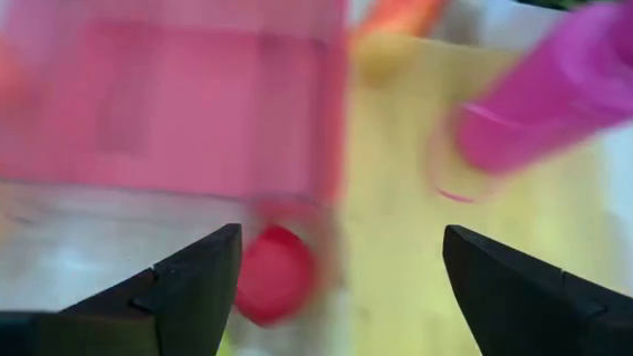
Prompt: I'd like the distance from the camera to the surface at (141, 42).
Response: 32.8 centimetres

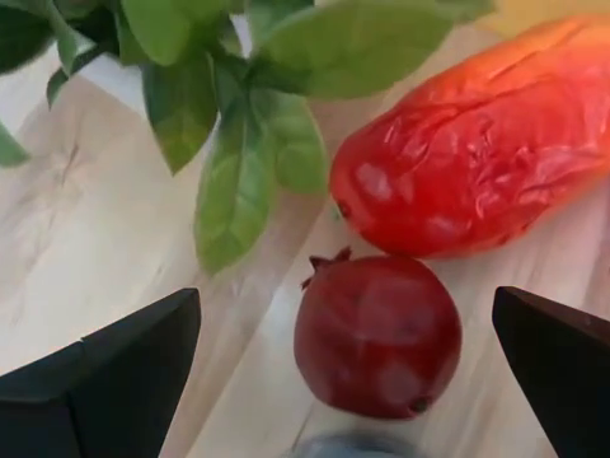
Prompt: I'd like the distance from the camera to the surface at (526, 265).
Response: 14.3 centimetres

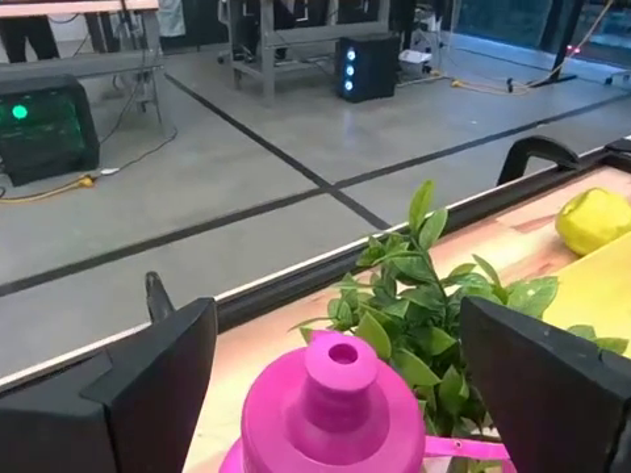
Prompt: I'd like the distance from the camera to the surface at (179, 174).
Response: 247.6 centimetres

